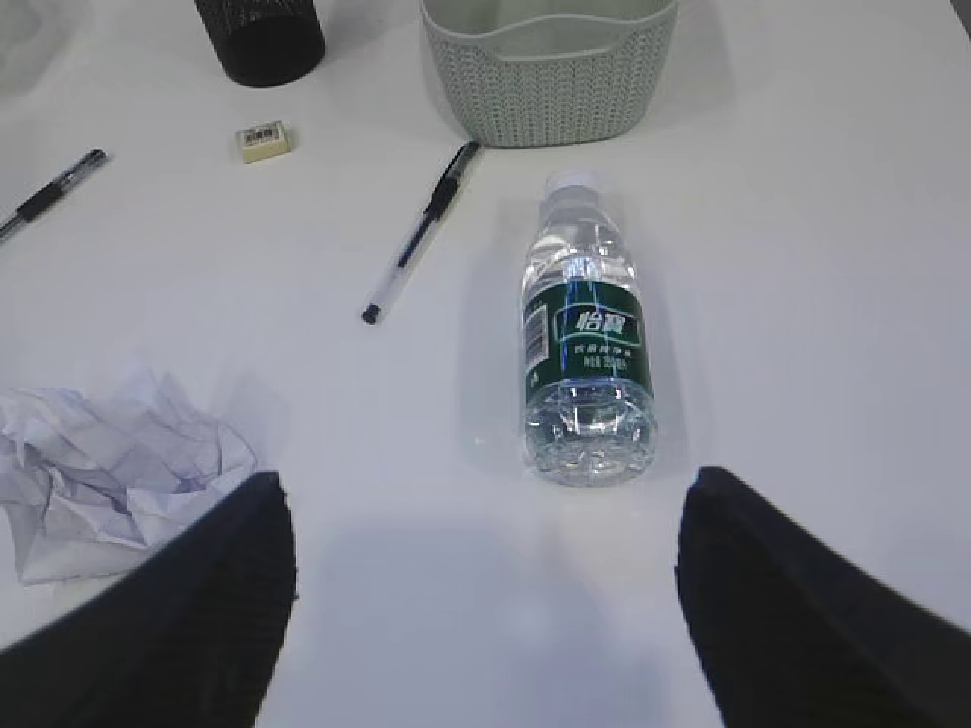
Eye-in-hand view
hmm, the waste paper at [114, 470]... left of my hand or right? left
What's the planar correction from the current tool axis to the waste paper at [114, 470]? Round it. left by 16 cm and down by 12 cm
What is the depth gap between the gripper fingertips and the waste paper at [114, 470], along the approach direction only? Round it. 18 cm
